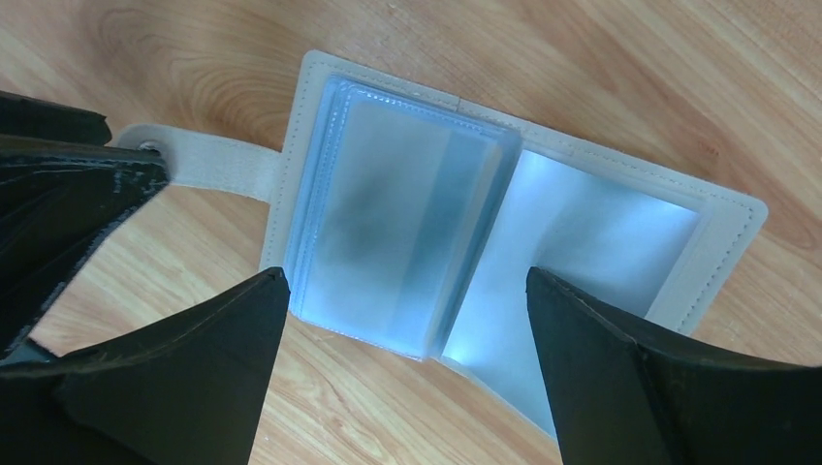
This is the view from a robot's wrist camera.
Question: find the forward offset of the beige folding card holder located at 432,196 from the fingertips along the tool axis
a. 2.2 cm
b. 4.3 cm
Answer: a. 2.2 cm

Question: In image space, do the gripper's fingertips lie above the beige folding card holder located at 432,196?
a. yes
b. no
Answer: b. no

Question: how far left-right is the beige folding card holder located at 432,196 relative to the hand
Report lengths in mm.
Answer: right 15 mm

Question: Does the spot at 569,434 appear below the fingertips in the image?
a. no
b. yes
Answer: b. yes

